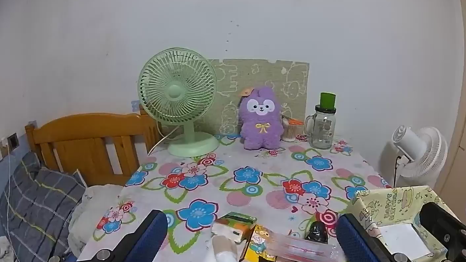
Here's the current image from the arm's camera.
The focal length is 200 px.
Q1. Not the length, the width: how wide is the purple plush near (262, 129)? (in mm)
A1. 132

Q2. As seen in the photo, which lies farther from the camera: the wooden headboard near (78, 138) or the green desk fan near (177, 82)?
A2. wooden headboard

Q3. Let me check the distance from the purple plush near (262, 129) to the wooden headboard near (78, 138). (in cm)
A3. 83.7

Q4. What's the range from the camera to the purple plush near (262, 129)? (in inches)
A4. 25.2

